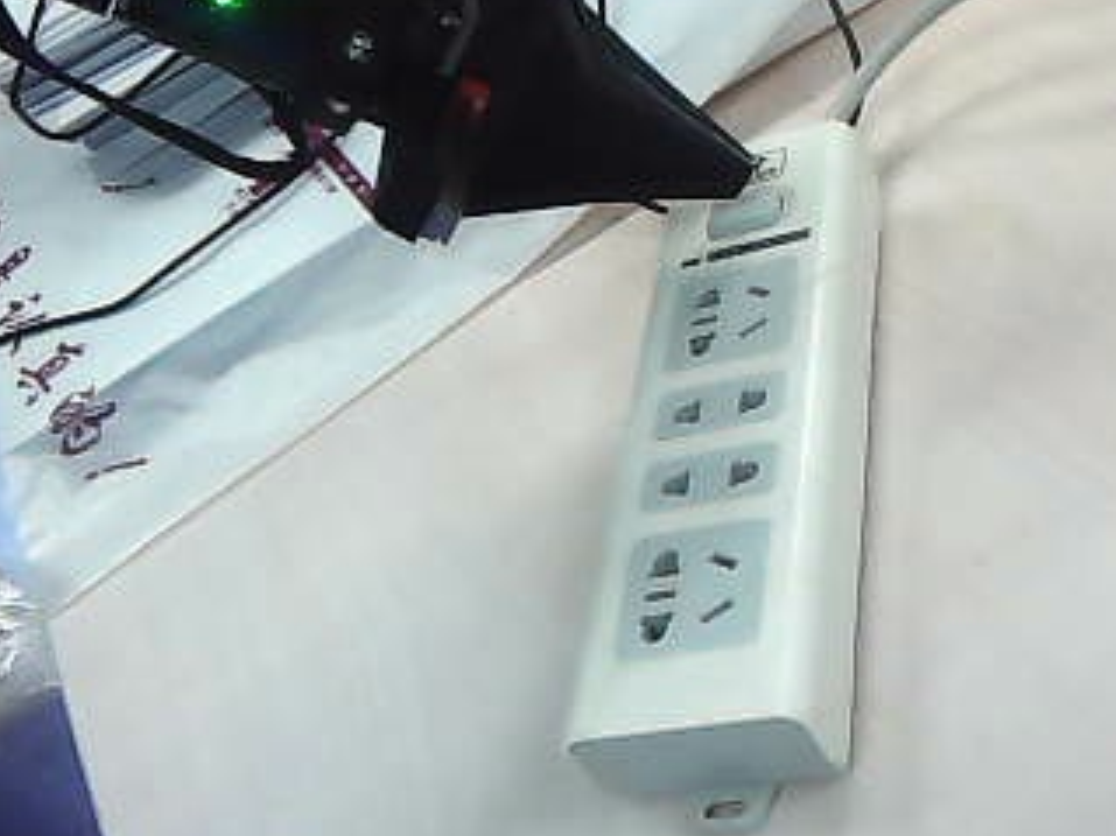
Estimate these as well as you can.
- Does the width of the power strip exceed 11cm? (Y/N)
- N
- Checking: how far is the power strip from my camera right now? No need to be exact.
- 34cm
